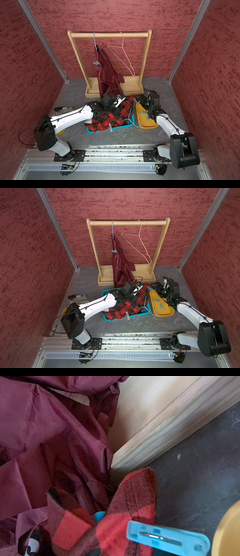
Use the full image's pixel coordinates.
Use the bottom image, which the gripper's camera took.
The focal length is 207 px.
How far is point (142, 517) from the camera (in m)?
0.153
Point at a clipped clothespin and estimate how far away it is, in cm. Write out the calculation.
Position in the image: (167, 541)
Edges: (126, 530), (209, 549)
Size in the image = √((209 - 126)² + (549 - 530)²) = 85 px
Physical size ≈ 5.8 cm
Depth = focal length × physical size / size in the image = 207 × 5.8 / 85 = 14.1 cm
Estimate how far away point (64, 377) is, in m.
0.399
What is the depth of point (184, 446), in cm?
27.4
